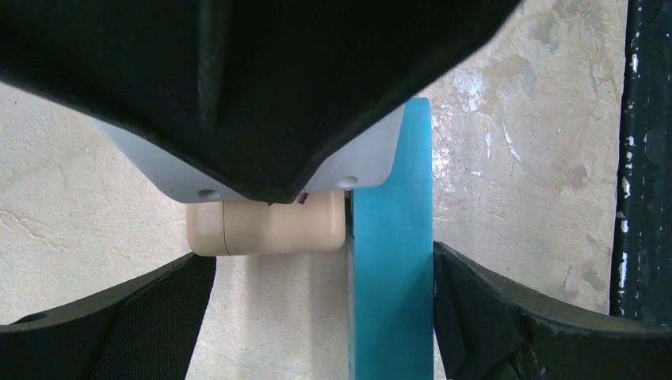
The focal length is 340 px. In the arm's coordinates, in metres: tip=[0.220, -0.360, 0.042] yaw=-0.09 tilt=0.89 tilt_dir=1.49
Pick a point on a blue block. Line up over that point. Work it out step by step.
Blue block: at (391, 257)
Where the gripper would land: (323, 248)
Gap right in the picture ≈ 0.026 m
Gap up in the picture ≈ -0.001 m
Picture right, in the arm's axes = (cos(yaw), sin(yaw)) = (cos(-0.09), sin(-0.09)) = (0.996, -0.090)
Picture up, in the arm's axes = (-sin(yaw), cos(yaw)) = (0.090, 0.996)
Move = gap right · picture right + gap up · picture up = 0.026 · (0.996, -0.090) + (-0.001) · (0.090, 0.996) = (0.026, -0.003) m
New position = tip + move = (0.220, -0.360) + (0.026, -0.003) = (0.246, -0.363) m
Length of the move = √(0.026² + (-0.003)²) = 0.026 m
Lined up before moving (within 0.02 m)? 0.026 ≥ 0.02, so no
